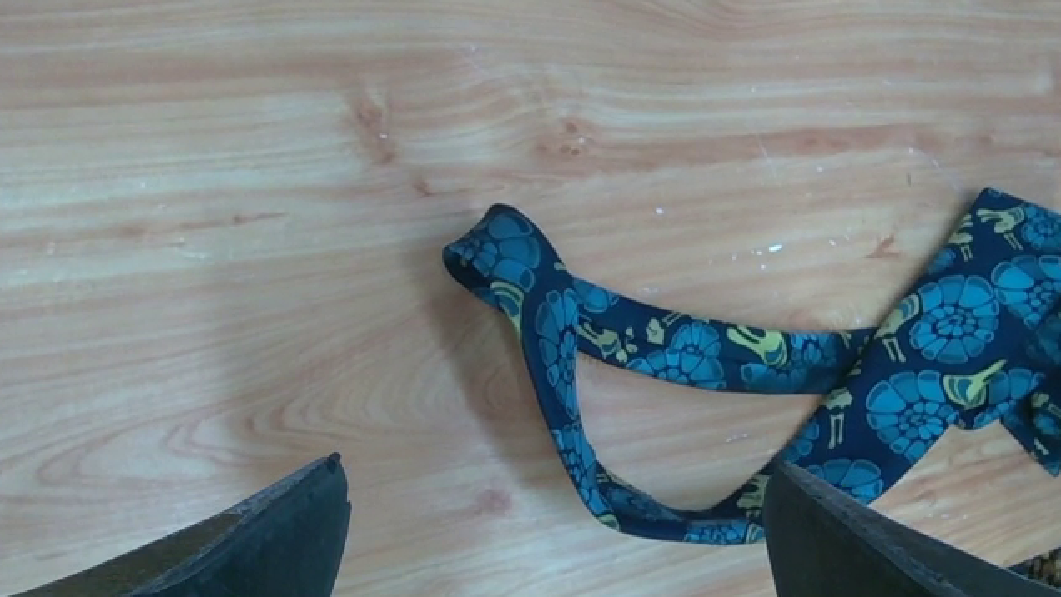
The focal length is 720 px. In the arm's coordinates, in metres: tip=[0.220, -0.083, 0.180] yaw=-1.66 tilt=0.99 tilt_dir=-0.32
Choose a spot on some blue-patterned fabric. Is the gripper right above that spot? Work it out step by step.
Blue-patterned fabric: at (978, 351)
Spot straight below the gripper: (418, 447)
Offset right in the picture ≈ 0.275 m
Offset up in the picture ≈ 0.052 m
Picture right, in the arm's axes = (cos(yaw), sin(yaw)) = (cos(-1.66), sin(-1.66)) = (-0.089, -0.996)
Picture up, in the arm's axes = (-sin(yaw), cos(yaw)) = (0.996, -0.089)
Move = offset right × picture right + offset up × picture up = 0.275 × (-0.089, -0.996) + 0.052 × (0.996, -0.089) = (0.027, -0.279) m
Goal = tip + move = (0.220, -0.083) + (0.027, -0.279) = (0.247, -0.362) m
Distance to move = √(0.027² + (-0.279)²) = 0.280 m
Lined up (within 0.02 m)? 0.280 ≥ 0.02, so no
